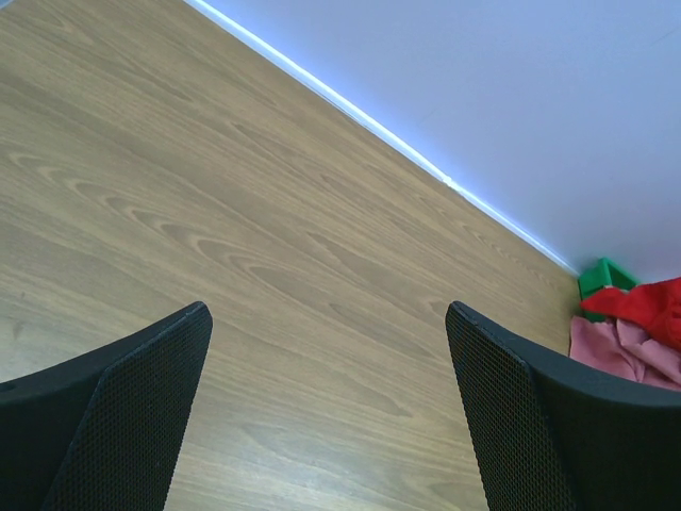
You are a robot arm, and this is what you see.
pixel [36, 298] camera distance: 31cm
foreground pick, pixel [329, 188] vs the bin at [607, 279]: Pixel [329, 188]
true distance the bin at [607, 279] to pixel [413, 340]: 46cm
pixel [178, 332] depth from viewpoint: 12cm
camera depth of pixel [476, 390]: 12cm
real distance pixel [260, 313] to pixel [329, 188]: 20cm
